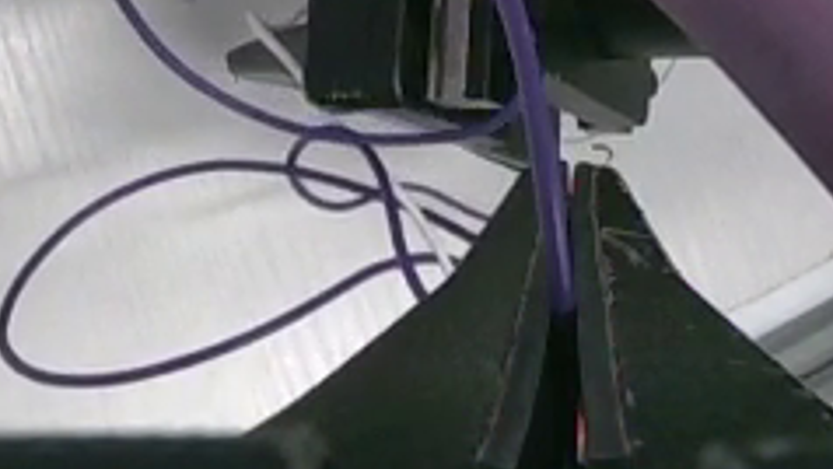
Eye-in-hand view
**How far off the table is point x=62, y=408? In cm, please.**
0.0 centimeters

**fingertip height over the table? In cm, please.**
19.5 centimeters

